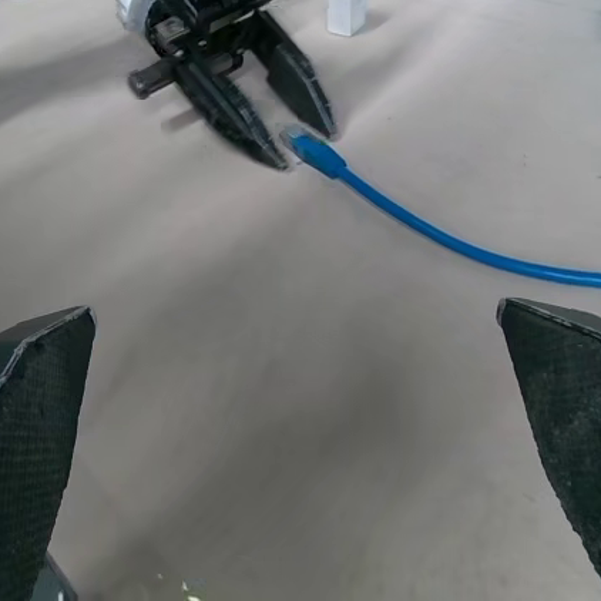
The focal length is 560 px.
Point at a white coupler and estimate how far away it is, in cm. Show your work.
Position in the image: (348, 2)
Edges: (328, 1), (366, 1)
Size in the image = 366 - 328 = 38 px
Physical size: about 2.3 cm
Distance from the camera = focal length * physical size / size in the image = 560 * 2.3 / 38 = 33.9 cm
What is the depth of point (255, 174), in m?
0.26
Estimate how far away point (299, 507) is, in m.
0.16
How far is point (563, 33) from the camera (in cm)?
29.6
